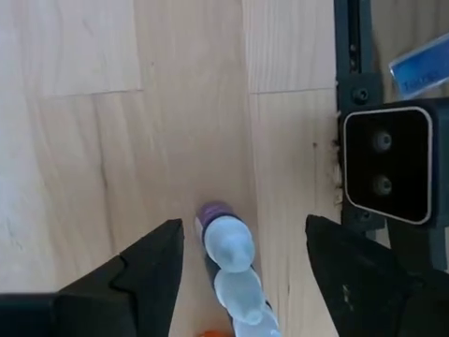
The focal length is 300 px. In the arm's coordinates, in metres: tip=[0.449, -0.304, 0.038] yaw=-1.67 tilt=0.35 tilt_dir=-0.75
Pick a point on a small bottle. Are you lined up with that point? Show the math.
Small bottle: at (225, 234)
Going straight down, the gripper lands at: (242, 224)
Error right in the picture ≈ -0.007 m
Error up in the picture ≈ -0.003 m
Picture right, in the arm's axes = (cos(yaw), sin(yaw)) = (cos(-1.67), sin(-1.67)) = (-0.099, -0.995)
Picture up, in the arm's axes = (-sin(yaw), cos(yaw)) = (0.995, -0.099)
Move = error right × picture right + error up × picture up = -0.007 × (-0.099, -0.995) + (-0.003) × (0.995, -0.099) = (-0.002, 0.007) m
Goal = tip + move = (0.449, -0.304) + (-0.002, 0.007) = (0.447, -0.297) m
Distance to move = √((-0.002)² + 0.007²) = 0.007 m
Lined up (within 0.02 m)? 0.007 < 0.02, so yes
